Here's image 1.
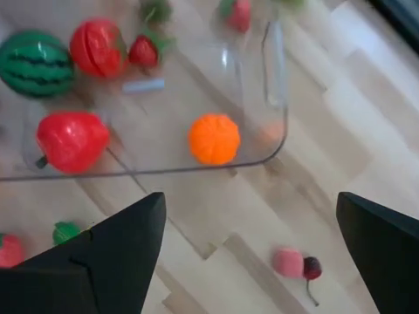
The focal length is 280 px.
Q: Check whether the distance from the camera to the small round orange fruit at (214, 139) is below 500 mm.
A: Yes.
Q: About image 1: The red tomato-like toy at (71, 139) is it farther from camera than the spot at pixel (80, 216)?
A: No.
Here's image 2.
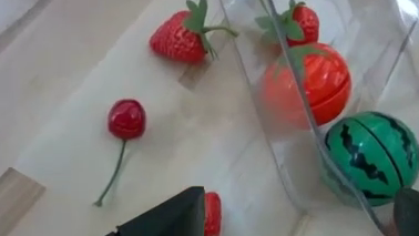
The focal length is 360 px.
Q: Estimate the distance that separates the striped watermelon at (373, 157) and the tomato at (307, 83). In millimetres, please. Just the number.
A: 57
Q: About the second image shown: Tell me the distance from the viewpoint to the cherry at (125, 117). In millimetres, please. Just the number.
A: 214
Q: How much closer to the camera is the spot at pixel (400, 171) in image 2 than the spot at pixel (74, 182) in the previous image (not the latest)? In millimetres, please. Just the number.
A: 109
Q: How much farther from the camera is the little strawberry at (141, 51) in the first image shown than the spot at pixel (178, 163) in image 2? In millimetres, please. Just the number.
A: 62
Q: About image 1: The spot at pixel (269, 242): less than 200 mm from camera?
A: No.
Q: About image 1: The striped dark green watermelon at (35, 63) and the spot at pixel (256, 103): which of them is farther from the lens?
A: spot at pixel (256, 103)
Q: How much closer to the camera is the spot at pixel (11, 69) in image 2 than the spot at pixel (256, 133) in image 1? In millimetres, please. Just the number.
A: 89
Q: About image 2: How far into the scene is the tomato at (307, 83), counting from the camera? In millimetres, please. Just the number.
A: 204
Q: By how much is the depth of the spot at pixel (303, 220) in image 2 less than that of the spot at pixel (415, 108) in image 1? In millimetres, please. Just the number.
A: 93
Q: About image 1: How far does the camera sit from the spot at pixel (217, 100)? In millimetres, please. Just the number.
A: 321
